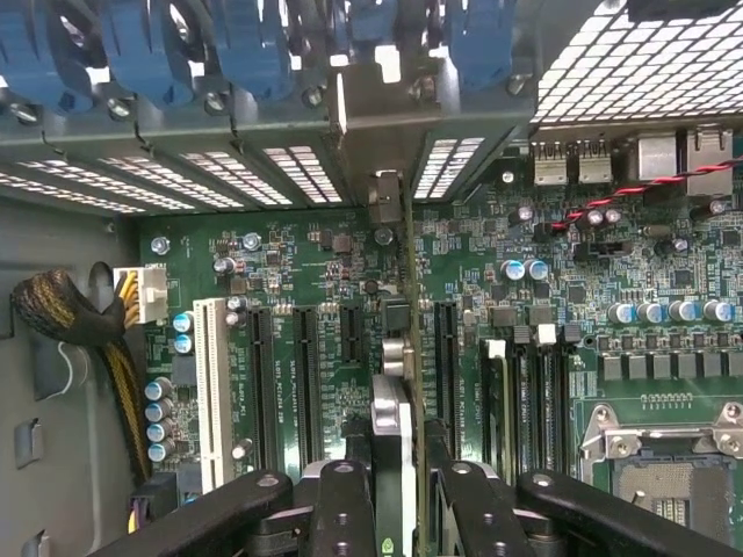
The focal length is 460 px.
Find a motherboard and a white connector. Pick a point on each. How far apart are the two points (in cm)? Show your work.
Motherboard: at (610, 318), depth ~ 19.9 cm
White connector: at (151, 277), depth ~ 19.2 cm
Difference in the image plane ~ 19.8 cm
Depth difference = 19.9 - 19.2 = 0.7 cm
Total distance = sqrt(difference in the image plane**2 + depth difference**2) = sqrt(19.8**2 + 0.7**2) = 19.8 cm
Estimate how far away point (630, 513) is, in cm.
8.5
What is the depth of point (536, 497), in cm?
9.3
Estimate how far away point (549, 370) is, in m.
0.198
